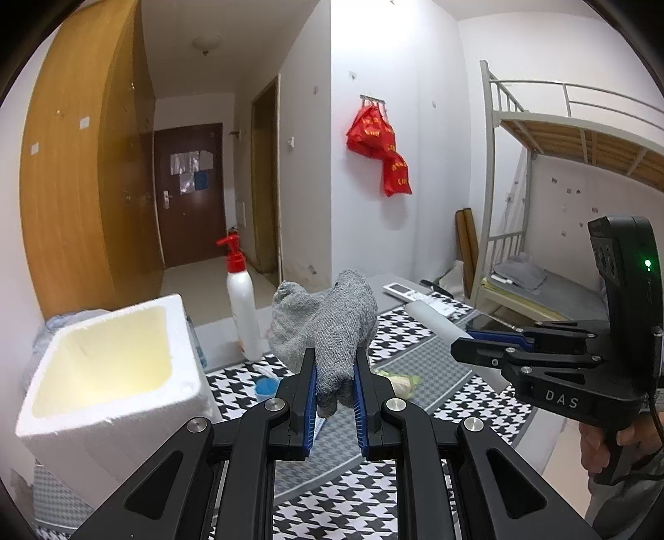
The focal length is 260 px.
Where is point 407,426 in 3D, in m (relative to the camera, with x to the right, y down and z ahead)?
(0.022, 0.042, 0.068)

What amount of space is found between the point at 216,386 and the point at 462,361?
33.1cm

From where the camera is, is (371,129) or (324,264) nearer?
(371,129)

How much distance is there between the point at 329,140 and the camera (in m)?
1.267

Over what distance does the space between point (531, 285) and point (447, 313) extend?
1.277 metres

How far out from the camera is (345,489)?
20.0 centimetres

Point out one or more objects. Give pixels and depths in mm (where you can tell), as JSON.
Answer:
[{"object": "open white foam box", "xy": [104, 366]}, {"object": "grey knitted sock", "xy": [328, 328], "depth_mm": 115}, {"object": "tube", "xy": [432, 320], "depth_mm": 192}, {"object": "bunk bed", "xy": [559, 141]}]

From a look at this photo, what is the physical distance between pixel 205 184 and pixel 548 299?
4.000 meters

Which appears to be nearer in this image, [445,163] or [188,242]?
[445,163]

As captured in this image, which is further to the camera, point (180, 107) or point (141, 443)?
point (180, 107)

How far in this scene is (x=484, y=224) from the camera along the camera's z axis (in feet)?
4.111

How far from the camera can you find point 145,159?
6.743 feet

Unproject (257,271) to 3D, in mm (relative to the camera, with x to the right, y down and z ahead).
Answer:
(-922, -213, 2984)

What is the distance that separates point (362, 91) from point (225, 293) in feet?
7.055

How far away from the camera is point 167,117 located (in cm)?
238.8

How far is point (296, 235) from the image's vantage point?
1.883 meters

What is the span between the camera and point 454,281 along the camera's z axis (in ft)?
6.708

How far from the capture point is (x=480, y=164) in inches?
76.15
